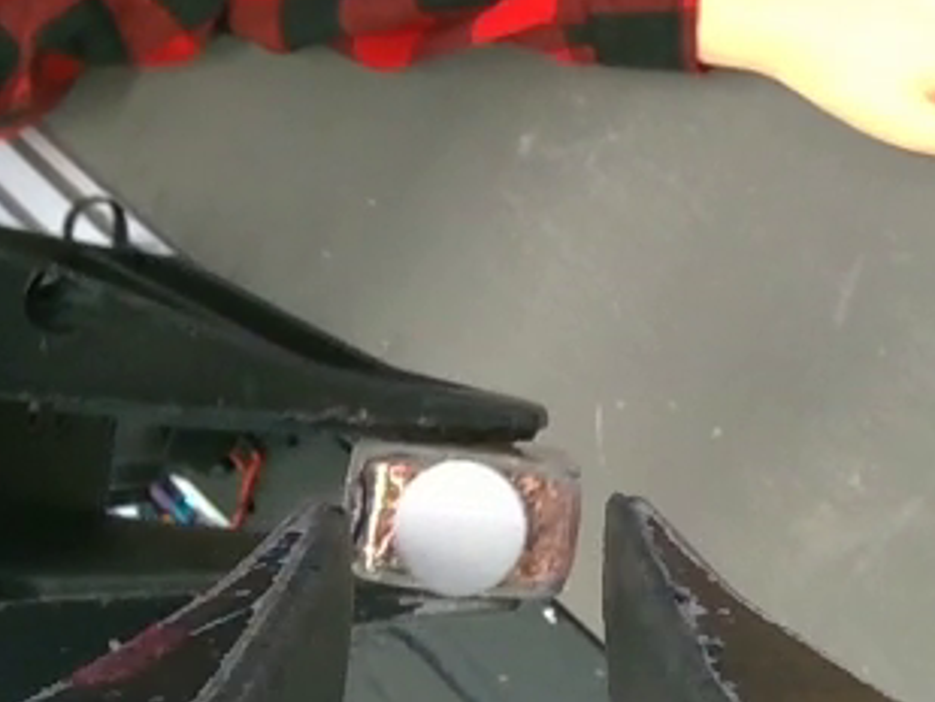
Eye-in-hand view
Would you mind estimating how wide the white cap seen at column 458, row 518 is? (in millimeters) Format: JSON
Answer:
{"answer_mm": 19}
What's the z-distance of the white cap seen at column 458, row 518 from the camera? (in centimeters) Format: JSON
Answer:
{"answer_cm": 16.8}
